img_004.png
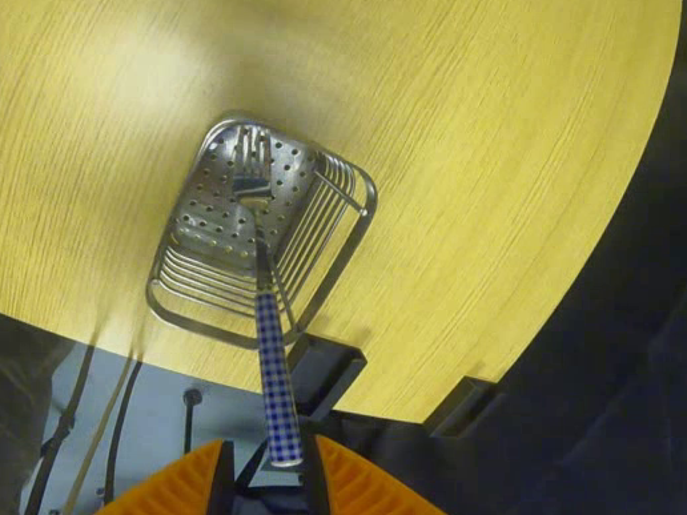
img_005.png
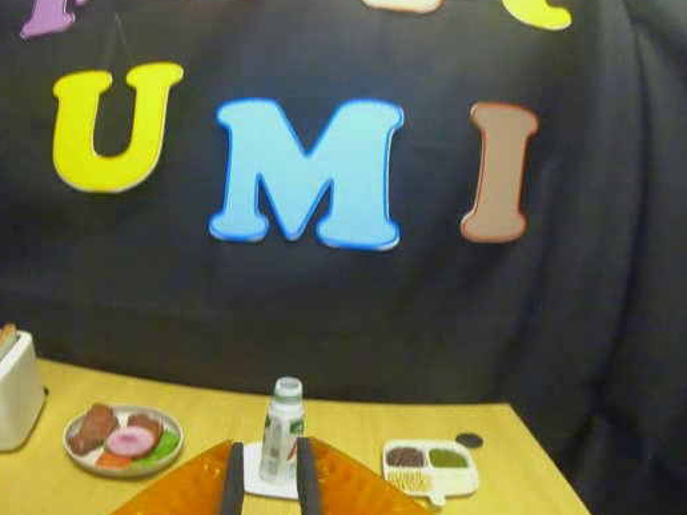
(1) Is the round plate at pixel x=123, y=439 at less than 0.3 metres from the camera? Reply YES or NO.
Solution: NO.
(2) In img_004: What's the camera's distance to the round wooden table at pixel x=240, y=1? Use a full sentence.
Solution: The distance between the lens and the round wooden table at pixel x=240, y=1 is 0.217 metres.
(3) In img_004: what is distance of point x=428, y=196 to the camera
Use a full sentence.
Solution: The estimated depth of point x=428, y=196 from the camera is 0.315 metres.
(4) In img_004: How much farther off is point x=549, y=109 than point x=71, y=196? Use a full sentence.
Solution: Depth-wise, point x=549, y=109 exceeds point x=71, y=196 by 0.070 metres.
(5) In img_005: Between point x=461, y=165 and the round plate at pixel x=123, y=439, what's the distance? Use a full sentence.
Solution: The distance from point x=461, y=165 to the round plate at pixel x=123, y=439 is 0.782 metres.
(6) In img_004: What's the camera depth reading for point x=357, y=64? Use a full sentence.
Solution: Point x=357, y=64 has a depth from the camera of 0.256 metres.
